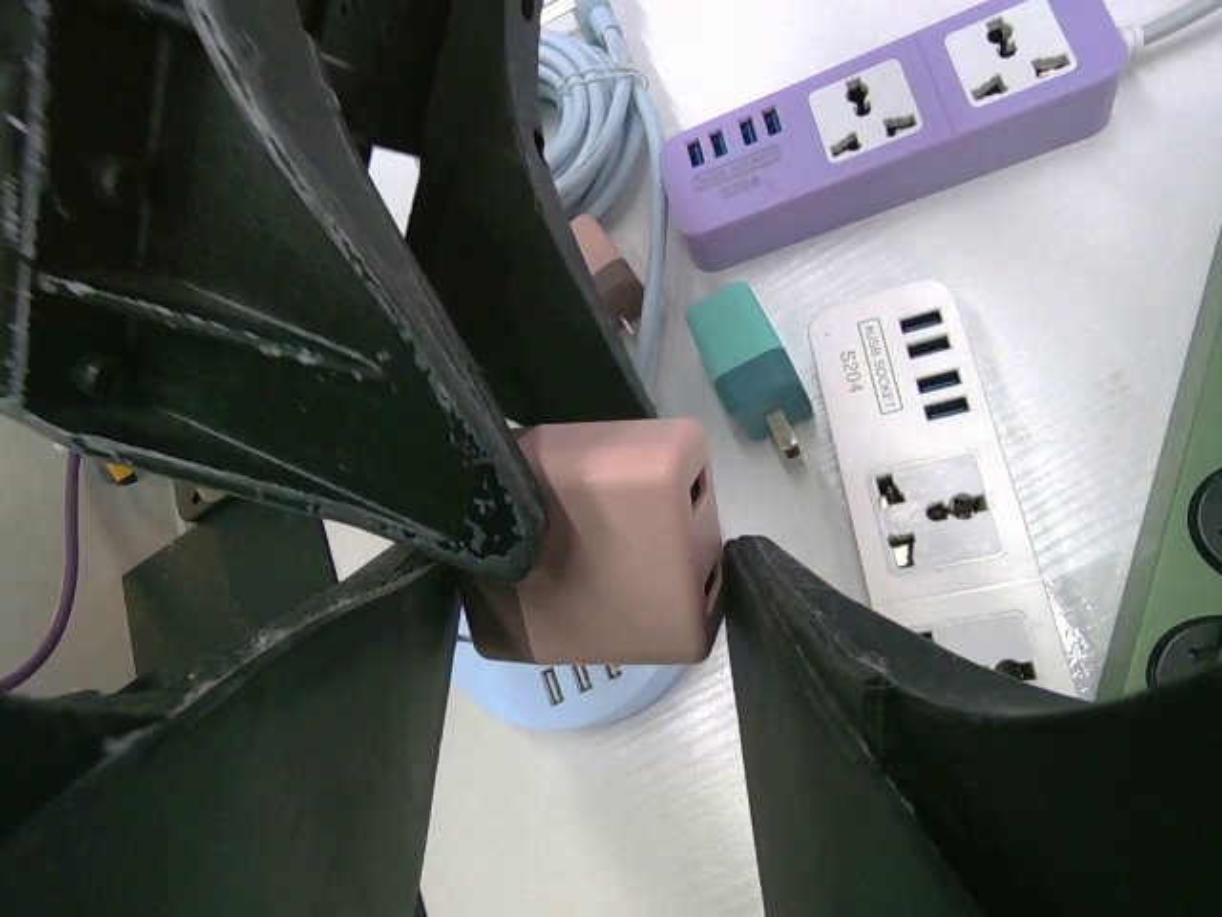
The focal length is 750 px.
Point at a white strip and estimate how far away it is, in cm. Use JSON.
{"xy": [936, 480], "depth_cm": 23.1}
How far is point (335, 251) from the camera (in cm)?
10.1
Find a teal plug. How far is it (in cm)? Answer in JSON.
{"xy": [745, 365], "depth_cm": 25.3}
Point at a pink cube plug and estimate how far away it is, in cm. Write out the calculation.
Location: (602, 537)
Endpoints: (599, 423), (599, 663)
Span in pixels = 663 − 423 = 240 px
Real span ≈ 4.2 cm
Depth = focal length × real span ÷ span in pixels = 750 × 4.2 ÷ 240 = 13.1 cm
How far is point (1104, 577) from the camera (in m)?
0.23
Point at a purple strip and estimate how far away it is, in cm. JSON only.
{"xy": [898, 115], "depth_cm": 26.5}
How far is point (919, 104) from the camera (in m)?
0.26
